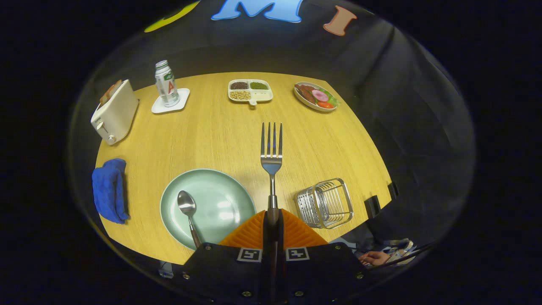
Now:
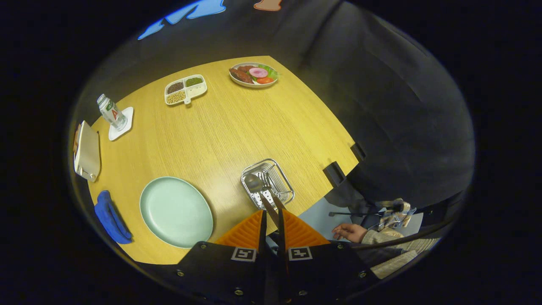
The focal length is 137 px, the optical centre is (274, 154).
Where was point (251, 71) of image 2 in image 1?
[314, 92]
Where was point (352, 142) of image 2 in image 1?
[390, 181]
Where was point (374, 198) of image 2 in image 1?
[383, 238]
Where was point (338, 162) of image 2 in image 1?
[378, 196]
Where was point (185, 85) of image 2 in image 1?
[250, 87]
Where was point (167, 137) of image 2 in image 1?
[222, 131]
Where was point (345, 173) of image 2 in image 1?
[380, 208]
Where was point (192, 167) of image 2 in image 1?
[245, 169]
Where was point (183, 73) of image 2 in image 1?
[249, 75]
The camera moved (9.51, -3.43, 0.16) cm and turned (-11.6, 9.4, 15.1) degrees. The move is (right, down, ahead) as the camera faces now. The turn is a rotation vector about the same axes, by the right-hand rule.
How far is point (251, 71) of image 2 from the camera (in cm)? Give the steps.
Same point in image 1: (314, 92)
Lens distortion: too large to triangulate
Depth by eye ≈ 46.4 cm
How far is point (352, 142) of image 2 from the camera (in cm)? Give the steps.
Same point in image 1: (390, 181)
Lens distortion: too large to triangulate
Depth by eye ≈ 49.7 cm
